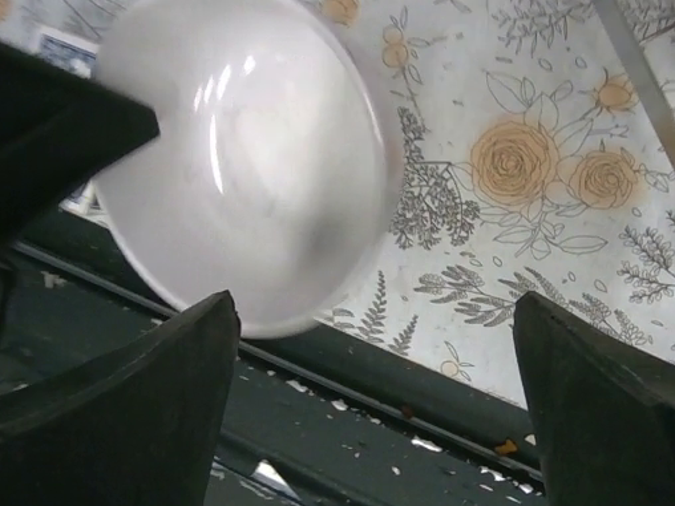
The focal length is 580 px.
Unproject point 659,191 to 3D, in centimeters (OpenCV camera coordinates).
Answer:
(14.2, -2.7, 24.3)

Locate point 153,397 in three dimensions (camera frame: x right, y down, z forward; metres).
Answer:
(-0.030, 0.024, 0.099)

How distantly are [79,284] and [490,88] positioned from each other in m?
0.259

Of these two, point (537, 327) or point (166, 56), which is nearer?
point (537, 327)

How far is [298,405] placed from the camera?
309 mm

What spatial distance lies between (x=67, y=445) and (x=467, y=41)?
24.7 centimetres

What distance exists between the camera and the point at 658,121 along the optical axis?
19.0 cm

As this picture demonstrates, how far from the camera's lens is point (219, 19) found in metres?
0.181

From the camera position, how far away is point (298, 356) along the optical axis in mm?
312

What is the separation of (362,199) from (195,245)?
0.221 ft

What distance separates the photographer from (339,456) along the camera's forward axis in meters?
0.303

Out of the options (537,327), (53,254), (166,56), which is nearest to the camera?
(537,327)

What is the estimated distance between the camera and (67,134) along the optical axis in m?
0.180

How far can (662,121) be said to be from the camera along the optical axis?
18.6cm

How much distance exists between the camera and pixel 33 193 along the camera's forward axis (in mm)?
177

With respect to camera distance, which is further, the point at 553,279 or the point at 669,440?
the point at 553,279

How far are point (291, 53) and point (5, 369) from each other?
296mm

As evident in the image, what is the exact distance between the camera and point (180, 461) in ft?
0.365

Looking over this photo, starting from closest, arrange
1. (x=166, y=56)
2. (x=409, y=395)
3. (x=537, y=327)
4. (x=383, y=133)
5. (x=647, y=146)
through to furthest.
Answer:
(x=537, y=327), (x=383, y=133), (x=166, y=56), (x=647, y=146), (x=409, y=395)

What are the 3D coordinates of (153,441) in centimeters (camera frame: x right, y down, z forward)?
(-3.1, 3.1, 9.9)

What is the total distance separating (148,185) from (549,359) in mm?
154

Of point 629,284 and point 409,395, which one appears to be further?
point 409,395

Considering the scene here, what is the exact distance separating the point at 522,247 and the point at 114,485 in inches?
8.58
